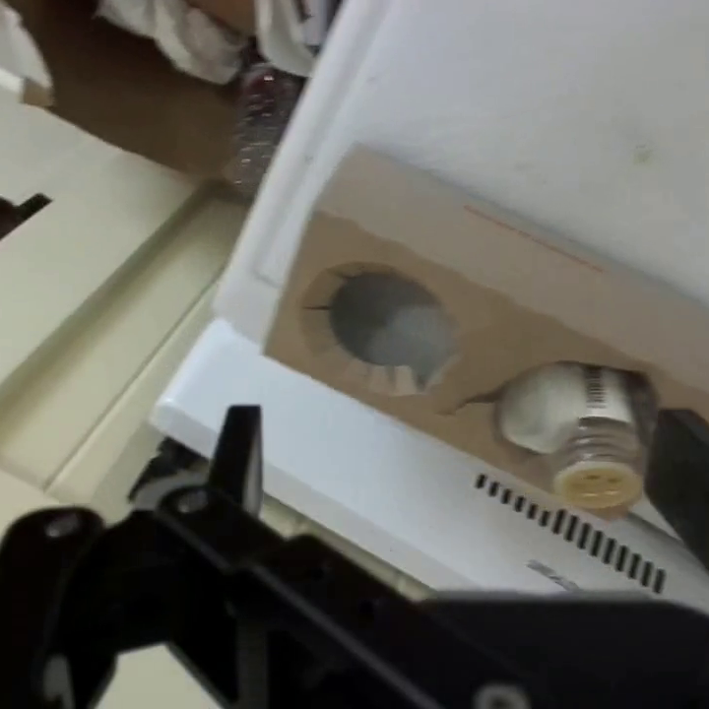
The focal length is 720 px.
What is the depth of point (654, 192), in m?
0.35
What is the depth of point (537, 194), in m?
0.38
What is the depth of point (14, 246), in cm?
59.4
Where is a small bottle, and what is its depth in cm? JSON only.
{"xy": [575, 412], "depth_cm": 34.3}
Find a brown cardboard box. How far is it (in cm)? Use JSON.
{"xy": [541, 306], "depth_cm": 33.0}
